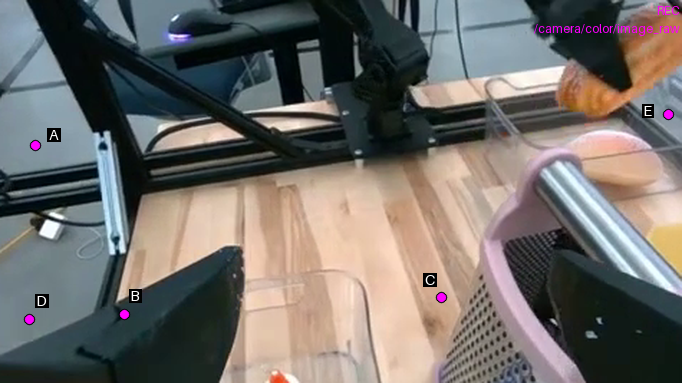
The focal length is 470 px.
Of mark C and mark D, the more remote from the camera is mark D.
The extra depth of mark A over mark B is 232 cm.
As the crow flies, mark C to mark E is 44 cm.
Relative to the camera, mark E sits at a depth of 64 cm.
